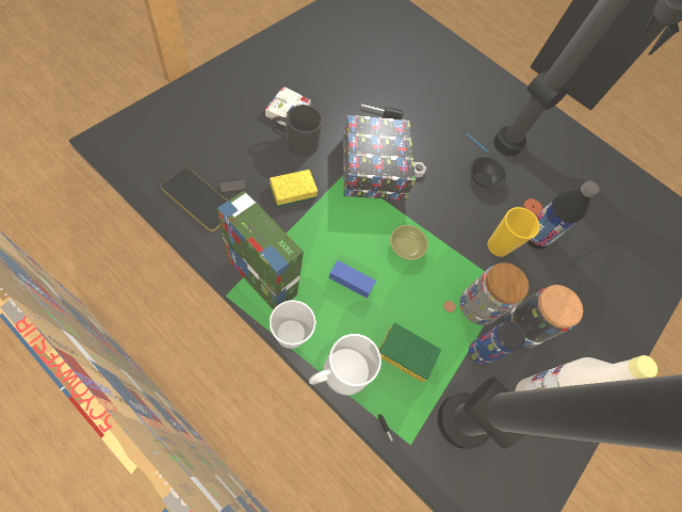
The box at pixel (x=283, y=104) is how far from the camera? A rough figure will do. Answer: Approx. 108 cm.
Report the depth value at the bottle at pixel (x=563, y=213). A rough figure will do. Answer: Approx. 92 cm.
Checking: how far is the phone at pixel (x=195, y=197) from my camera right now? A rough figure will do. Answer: Approx. 96 cm.
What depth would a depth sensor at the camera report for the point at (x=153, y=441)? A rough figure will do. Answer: Approx. 59 cm.
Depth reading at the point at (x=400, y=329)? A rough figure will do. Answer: Approx. 88 cm.
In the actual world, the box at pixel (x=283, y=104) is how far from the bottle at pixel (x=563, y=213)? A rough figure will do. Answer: Approx. 68 cm.
